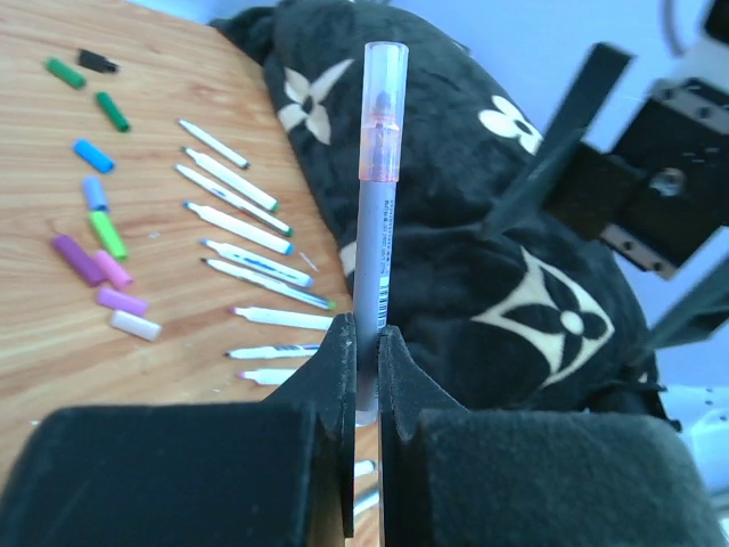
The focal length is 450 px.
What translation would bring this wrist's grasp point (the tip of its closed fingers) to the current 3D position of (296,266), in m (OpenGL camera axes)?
(-0.076, 0.030, -0.307)

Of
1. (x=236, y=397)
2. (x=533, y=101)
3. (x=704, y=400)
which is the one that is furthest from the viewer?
(x=533, y=101)

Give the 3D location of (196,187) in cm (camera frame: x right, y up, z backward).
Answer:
(-17.0, 8.8, -43.1)

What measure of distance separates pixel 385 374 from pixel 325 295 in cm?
36.1

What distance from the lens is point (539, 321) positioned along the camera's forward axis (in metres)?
0.368

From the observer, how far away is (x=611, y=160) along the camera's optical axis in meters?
0.253

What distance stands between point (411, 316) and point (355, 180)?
17.6cm

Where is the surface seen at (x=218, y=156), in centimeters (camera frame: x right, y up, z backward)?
(-16.6, 13.1, -47.9)

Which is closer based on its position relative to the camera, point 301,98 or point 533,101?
point 301,98

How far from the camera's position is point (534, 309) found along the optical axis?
372 millimetres

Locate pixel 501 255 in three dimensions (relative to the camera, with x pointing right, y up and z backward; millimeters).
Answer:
(116, 19, -398)

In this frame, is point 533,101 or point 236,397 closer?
point 236,397

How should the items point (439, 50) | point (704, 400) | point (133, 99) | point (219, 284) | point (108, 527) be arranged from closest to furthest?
point (108, 527) → point (219, 284) → point (704, 400) → point (133, 99) → point (439, 50)

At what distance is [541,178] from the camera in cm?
24.5

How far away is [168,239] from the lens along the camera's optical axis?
1.224ft

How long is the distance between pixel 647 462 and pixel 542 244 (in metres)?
0.414

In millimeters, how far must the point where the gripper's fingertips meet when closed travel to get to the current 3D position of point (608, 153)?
203

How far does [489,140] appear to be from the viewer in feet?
1.577

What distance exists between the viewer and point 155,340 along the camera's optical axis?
31.5 centimetres

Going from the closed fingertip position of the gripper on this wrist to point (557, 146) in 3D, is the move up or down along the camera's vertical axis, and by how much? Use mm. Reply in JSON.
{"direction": "up", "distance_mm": 89}

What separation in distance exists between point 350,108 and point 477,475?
535mm

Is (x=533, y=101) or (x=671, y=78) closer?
(x=671, y=78)

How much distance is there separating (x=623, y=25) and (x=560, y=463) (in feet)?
2.618

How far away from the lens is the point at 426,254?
432mm

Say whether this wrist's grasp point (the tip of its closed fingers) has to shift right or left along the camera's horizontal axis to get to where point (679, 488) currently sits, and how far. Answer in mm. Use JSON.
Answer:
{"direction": "right", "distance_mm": 22}

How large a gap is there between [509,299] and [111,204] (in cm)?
33.7

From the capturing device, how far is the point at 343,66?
1.772 ft
